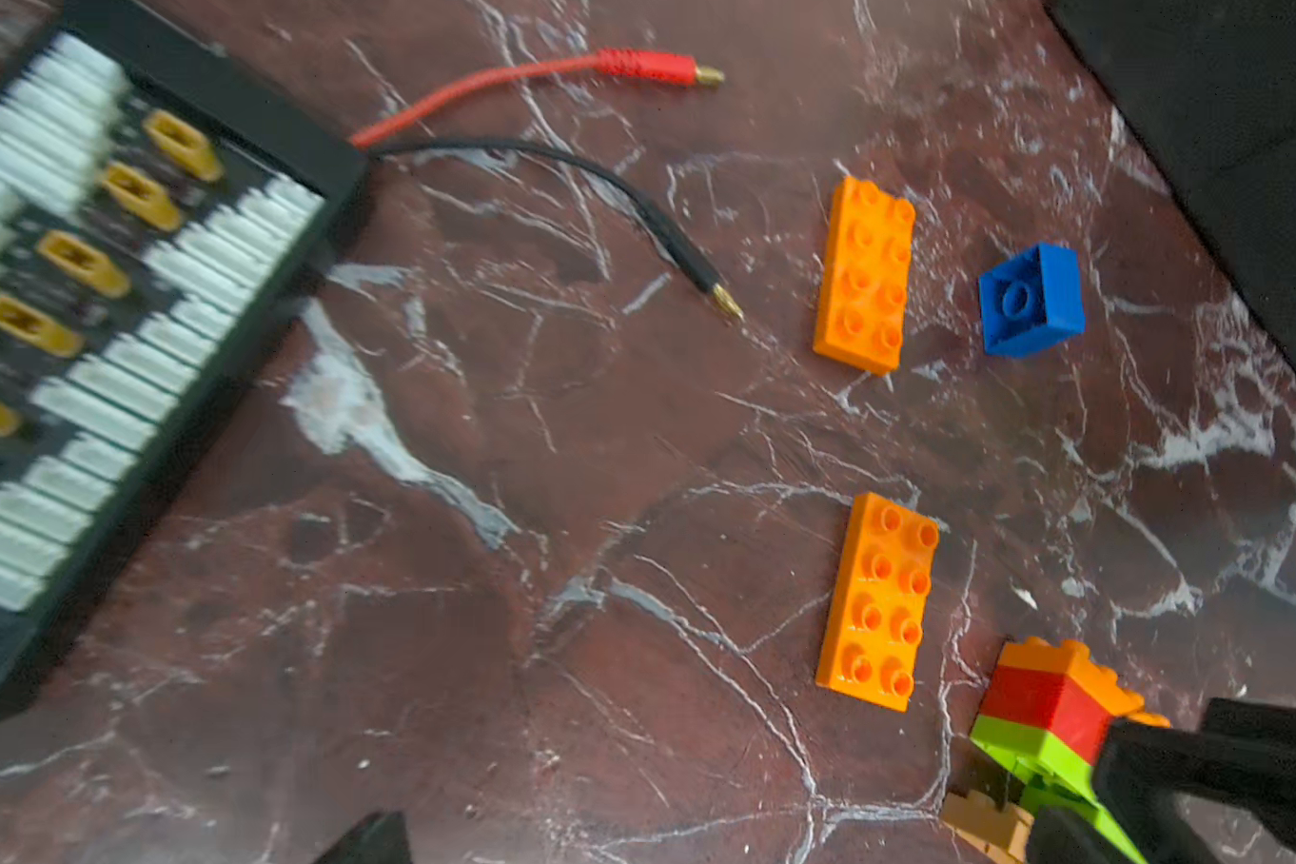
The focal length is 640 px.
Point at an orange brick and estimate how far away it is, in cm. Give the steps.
Position in the image: (873, 221)
Edges: (854, 366), (878, 188)
Apparent size = √((878 - 854)² + (366 - 188)²) = 180 px
Real size ≈ 6.4 cm
Distance = focal length × real size / apparent size = 640 × 6.4 / 180 = 22.8 cm
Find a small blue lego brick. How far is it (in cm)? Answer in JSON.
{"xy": [1032, 307], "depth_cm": 25.0}
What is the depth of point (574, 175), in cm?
20.5
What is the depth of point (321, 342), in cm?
17.0
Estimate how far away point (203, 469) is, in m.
0.16
